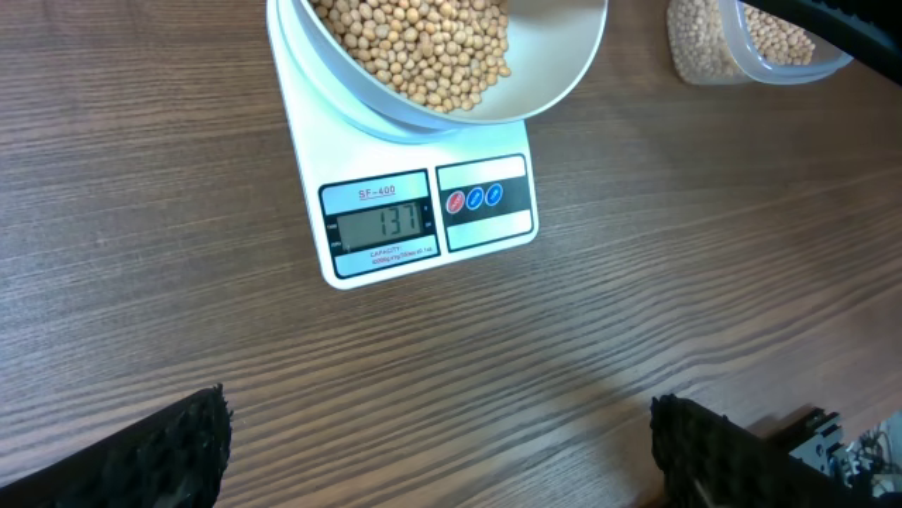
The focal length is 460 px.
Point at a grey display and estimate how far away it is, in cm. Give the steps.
Location: (377, 226)
Endpoints: (340, 234), (420, 217)
Apparent span = sqrt((420 - 340)**2 + (234 - 217)**2) = 82 px
Real span ~ 5.0 cm
Distance = focal length * real span / apparent span = 460 * 5.0 / 82 = 28.0 cm
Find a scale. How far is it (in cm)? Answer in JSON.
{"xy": [420, 192], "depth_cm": 28.2}
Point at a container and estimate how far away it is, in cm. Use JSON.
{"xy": [719, 58], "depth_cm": 36.0}
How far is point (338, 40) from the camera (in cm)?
22.9
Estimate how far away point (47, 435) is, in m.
0.22
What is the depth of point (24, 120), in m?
0.22
